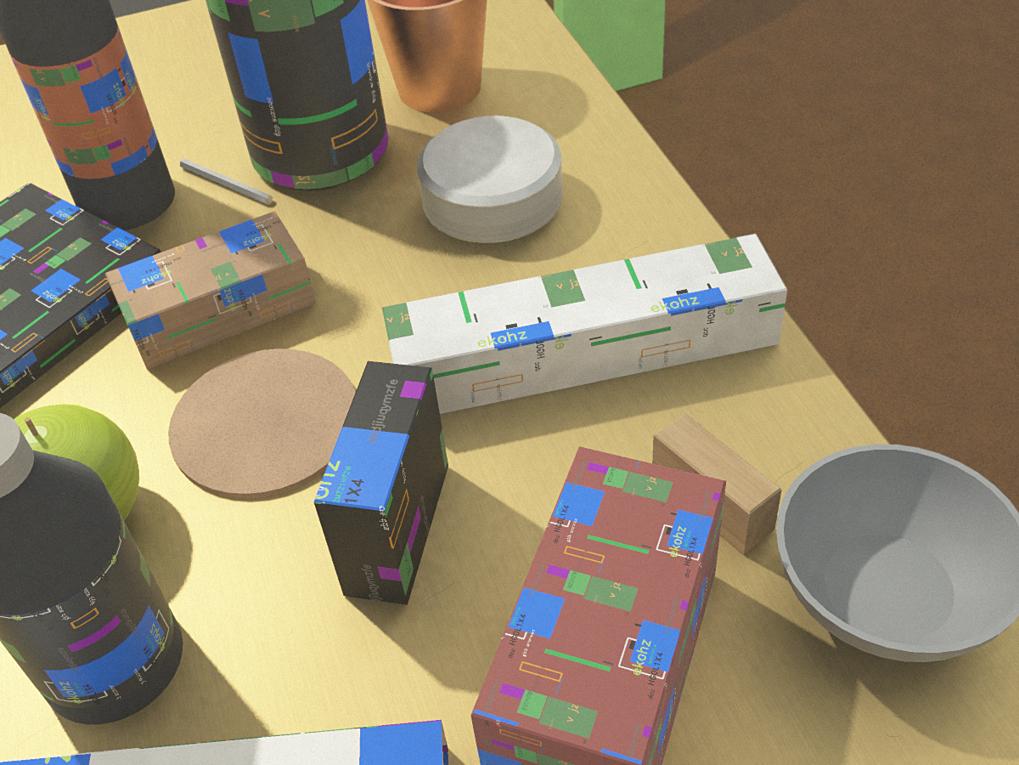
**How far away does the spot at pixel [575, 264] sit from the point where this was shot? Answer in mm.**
Maybe 660 mm.

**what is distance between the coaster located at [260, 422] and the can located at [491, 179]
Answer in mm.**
Around 193 mm.

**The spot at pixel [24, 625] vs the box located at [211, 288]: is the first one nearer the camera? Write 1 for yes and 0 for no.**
1

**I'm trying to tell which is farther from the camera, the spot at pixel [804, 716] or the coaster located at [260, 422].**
I think the coaster located at [260, 422].

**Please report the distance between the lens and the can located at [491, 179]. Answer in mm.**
About 661 mm.

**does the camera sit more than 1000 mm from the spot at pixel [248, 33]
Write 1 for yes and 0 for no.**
0

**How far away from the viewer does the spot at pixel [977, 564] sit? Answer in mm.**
About 496 mm from the camera.

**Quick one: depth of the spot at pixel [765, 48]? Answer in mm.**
Roughly 2353 mm.

